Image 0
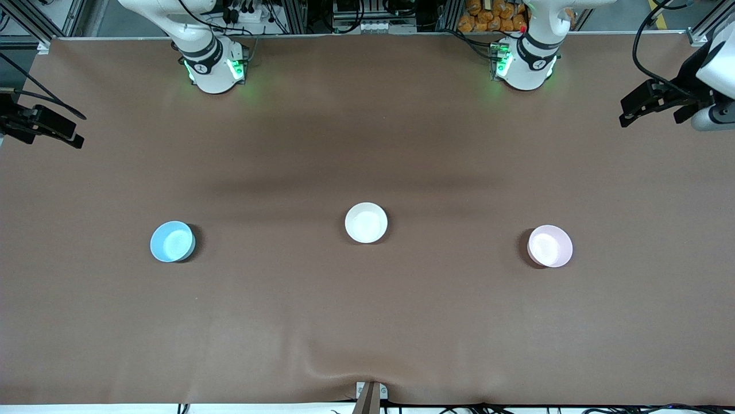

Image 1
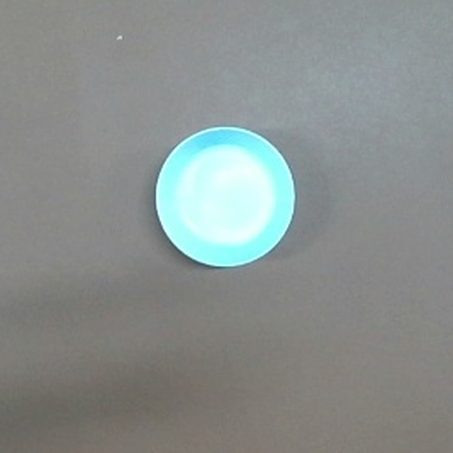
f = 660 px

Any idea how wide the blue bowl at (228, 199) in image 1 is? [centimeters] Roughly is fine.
Roughly 13 centimeters

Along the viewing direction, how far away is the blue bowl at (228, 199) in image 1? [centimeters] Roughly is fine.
Roughly 61 centimeters

